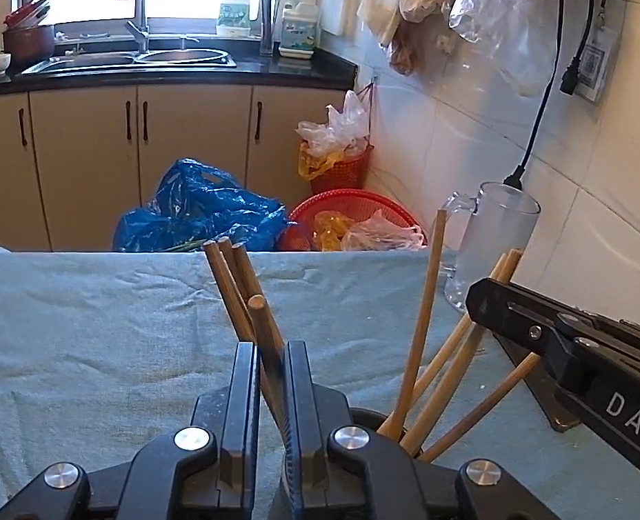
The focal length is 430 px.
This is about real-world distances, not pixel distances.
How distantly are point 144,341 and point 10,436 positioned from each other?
0.537ft

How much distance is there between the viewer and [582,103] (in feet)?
1.737

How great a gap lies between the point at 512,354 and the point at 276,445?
29.5 centimetres

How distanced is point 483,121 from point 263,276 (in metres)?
0.559

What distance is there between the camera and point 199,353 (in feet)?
1.261

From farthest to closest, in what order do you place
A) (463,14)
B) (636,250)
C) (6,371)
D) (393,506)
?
1. (463,14)
2. (636,250)
3. (6,371)
4. (393,506)

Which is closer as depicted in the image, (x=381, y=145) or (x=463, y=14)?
(x=463, y=14)

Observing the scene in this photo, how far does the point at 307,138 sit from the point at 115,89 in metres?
0.622

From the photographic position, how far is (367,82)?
49.35 inches

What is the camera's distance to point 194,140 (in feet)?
4.270

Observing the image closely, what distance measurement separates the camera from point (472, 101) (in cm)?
79.0

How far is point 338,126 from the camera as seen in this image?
1.152m

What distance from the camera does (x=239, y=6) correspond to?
5.186 ft

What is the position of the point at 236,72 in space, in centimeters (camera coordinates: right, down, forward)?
(-25.2, -58.9, 122.3)

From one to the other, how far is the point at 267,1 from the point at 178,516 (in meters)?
1.902

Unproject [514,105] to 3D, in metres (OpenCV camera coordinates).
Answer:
(0.361, -0.274, 0.676)

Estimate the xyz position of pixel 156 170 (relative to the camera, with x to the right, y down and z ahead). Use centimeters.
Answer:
(-54.3, -30.0, 131.7)

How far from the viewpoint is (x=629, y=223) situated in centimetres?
47.6

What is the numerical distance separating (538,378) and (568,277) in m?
0.250

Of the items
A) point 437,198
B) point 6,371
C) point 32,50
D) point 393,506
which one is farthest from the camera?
point 32,50

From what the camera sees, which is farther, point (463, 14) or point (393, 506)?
point (463, 14)

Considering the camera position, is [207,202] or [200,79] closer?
[207,202]

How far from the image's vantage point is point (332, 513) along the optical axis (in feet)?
0.223
